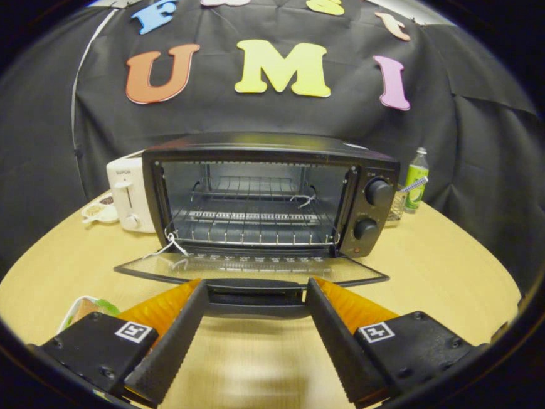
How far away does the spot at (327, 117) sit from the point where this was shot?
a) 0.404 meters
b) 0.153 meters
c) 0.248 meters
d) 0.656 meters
d
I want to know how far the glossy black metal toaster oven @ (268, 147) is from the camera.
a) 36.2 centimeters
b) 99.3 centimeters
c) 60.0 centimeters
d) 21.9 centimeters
d
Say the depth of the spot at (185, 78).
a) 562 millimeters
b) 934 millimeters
a
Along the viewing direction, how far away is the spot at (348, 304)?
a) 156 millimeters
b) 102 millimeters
b
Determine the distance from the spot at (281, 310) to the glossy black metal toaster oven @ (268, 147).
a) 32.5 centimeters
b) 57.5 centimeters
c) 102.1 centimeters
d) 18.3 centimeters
d
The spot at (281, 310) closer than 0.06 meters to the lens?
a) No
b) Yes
a
